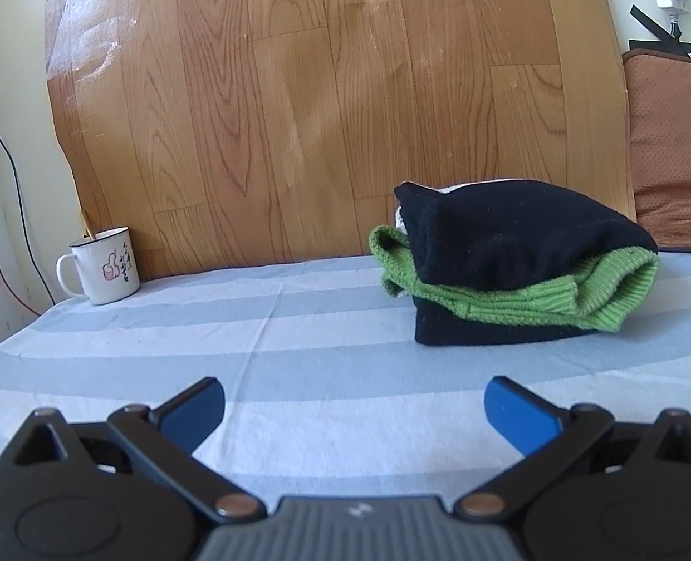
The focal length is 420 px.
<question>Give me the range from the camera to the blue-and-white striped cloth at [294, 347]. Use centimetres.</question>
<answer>Estimated at 29.9 centimetres.</answer>
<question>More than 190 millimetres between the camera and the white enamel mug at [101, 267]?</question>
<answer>yes</answer>
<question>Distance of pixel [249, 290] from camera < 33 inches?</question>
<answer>yes</answer>
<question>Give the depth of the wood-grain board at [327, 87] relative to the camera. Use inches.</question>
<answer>Its depth is about 17.0 inches.</answer>
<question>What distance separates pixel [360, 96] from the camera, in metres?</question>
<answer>It's roughly 0.434 metres from the lens.</answer>
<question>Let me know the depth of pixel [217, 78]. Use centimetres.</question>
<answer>Looks like 43.2 centimetres.</answer>
